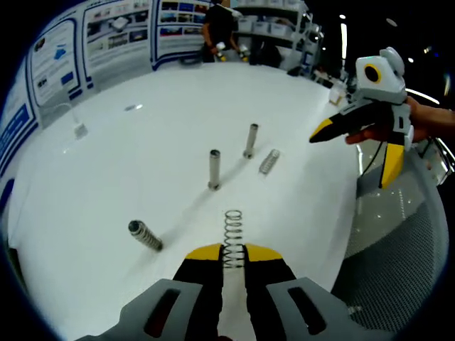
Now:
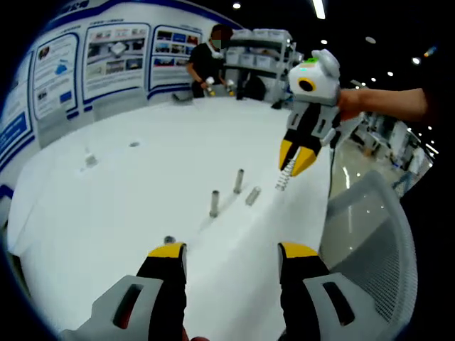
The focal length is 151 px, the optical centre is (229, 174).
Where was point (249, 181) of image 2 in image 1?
[264, 143]
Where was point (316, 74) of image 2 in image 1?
moved
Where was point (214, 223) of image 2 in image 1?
[214, 198]
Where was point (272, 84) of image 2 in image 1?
[288, 53]
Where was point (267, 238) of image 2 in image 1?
[287, 222]
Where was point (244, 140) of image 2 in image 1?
[258, 99]
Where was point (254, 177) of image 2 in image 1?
[270, 139]
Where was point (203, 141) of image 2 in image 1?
[210, 99]
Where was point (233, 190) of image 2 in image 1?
[243, 154]
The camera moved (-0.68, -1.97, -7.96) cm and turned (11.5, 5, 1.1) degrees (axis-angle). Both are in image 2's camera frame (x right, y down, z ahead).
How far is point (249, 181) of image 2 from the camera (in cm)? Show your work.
In image 1: (264, 143)
Lens distortion: small
Corrected for the turn = (264, 143) rotated by (-11.5, -5, -1.1) degrees = (249, 173)
Disparity in y = 173 - 181 = -8 px, too small to triangulate
Estimated depth ≈ 37.2 cm
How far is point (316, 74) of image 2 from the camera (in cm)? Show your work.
In image 1: it moved, so can't triangulate
Estimated depth ≈ 14.3 cm
